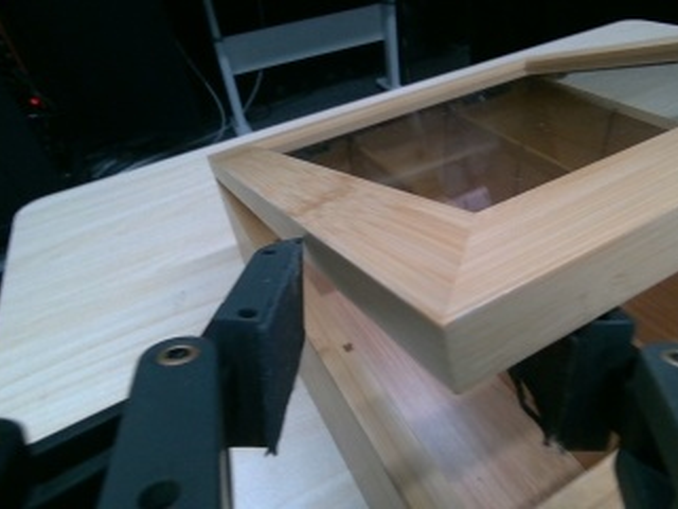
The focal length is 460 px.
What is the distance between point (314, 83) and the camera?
8.583 feet

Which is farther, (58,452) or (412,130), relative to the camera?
(412,130)

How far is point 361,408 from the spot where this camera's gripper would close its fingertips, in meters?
0.032

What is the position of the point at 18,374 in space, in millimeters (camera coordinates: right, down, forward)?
(-182, 68, 269)

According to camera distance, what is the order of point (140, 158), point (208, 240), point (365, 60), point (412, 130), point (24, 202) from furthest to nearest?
1. point (365, 60)
2. point (140, 158)
3. point (24, 202)
4. point (208, 240)
5. point (412, 130)

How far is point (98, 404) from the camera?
0.244 meters

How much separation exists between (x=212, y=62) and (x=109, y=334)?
2.060 metres

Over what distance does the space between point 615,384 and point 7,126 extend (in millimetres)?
1698

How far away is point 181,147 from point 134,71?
351mm

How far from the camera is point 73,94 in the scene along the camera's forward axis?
6.413 ft

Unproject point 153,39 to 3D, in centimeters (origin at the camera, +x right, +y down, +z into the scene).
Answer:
(-70.9, -82.6, 179.5)

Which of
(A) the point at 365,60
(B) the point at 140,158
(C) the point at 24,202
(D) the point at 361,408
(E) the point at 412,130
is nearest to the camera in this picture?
(D) the point at 361,408

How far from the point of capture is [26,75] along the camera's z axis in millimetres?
1737

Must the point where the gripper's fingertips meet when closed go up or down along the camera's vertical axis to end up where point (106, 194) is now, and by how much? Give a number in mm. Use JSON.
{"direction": "up", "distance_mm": 63}

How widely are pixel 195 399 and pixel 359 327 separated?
199 millimetres

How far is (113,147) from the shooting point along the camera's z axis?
2130 millimetres

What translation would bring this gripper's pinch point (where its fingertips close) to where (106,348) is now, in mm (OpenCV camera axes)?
(-151, 48, 162)

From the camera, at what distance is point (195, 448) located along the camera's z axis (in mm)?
53

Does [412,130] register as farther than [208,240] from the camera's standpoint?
No

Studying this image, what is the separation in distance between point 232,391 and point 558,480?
0.517 ft

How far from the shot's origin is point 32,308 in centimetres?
31.4

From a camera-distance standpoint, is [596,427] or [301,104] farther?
[301,104]

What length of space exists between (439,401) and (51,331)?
0.240 meters

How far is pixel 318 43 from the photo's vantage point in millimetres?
2148

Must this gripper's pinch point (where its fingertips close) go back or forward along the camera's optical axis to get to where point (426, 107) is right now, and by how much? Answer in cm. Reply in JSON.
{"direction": "forward", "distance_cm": 18.3}

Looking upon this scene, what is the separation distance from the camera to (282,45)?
6.862 ft

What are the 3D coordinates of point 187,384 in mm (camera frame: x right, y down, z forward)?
(-21, 18, 64)
